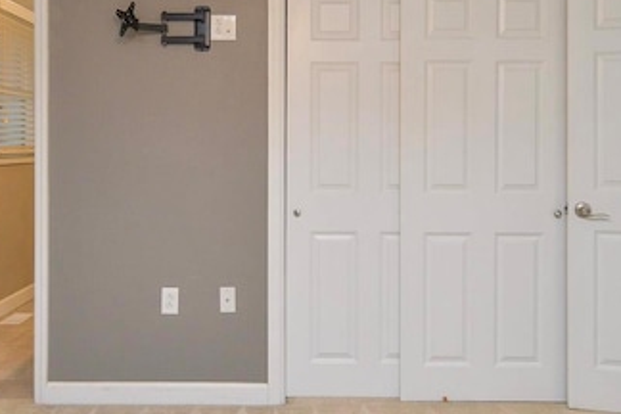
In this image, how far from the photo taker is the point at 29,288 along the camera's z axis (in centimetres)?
617

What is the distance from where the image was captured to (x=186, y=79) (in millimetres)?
3595

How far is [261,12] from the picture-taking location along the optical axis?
3607 millimetres

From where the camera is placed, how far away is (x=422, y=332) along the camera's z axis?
12.2 feet

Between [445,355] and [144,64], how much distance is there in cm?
192

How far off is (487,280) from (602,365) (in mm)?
601

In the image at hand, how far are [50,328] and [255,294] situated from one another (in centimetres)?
95

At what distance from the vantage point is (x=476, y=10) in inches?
146

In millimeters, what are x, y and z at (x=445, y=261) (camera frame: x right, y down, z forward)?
(616, 252, 3726)

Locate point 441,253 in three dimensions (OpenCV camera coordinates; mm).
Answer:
(598, 217, 3726)

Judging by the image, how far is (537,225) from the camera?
12.2 feet

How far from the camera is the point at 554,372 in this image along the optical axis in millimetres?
3729

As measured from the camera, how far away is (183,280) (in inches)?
141

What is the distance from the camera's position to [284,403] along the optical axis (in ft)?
11.8

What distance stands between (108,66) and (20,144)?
2.61 meters

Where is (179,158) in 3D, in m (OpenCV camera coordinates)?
(-0.60, -0.22, 3.59)

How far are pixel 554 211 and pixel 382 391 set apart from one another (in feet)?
3.74

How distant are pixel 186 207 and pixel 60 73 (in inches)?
32.8
